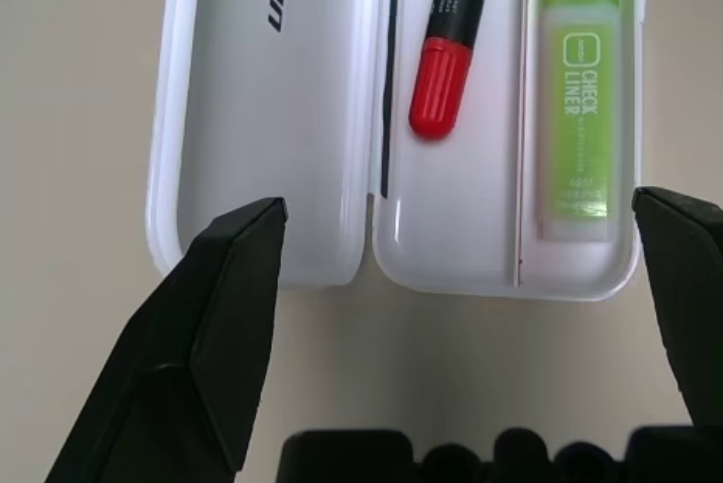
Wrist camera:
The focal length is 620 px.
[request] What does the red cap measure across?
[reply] 1.6 cm
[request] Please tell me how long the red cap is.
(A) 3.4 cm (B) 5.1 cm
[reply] A
